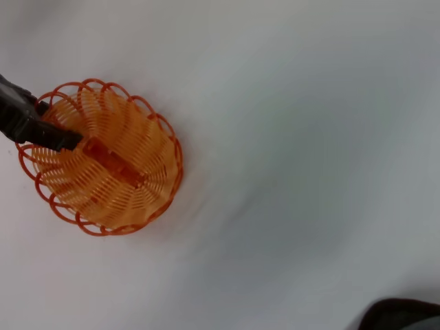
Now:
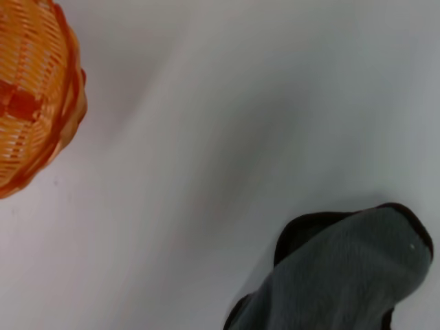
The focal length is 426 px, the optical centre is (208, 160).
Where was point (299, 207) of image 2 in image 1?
[391, 288]
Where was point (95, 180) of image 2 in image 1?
[197, 226]
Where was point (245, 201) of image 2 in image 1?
[339, 273]
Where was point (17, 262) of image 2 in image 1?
[111, 291]
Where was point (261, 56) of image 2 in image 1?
[373, 138]
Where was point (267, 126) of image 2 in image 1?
[370, 204]
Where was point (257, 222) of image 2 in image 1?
[348, 295]
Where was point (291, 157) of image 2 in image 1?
[390, 238]
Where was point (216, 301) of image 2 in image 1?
out of view
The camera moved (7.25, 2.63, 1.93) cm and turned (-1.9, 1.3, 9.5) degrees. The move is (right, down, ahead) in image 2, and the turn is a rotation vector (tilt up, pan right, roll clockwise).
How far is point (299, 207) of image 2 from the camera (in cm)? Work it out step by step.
Match in image 1: (391, 288)
Lens distortion: small
Corrected for the turn = (391, 288) rotated by (1.9, -1.3, -9.5) degrees = (395, 241)
Parallax in x = 395 - 299 = 96 px
Pixels from centre = 395 - 208 = 187 px
Depth = (focal length × move right - pixels from centre × move ahead) / parallax = (426 × 7.25 - 187 × 1.93) / 96 = (3088.5 - 360.91) / 96 = 2727.59 / 96 = 28.4 cm
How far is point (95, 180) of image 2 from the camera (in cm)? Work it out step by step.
Match in image 1: (197, 226)
Lens distortion: small
Corrected for the turn = (197, 226) rotated by (1.9, -1.3, -9.5) degrees = (197, 213)
Parallax in x = 197 - 95 = 102 px
Pixels from centre = 197 - 208 = -11 px
Depth = (focal length × move right - pixels from centre × move ahead) / parallax = (426 × 7.25 - (-11) × 1.93) / 102 = (3088.5 - (-21.23)) / 102 = 3109.73 / 102 = 30.5 cm
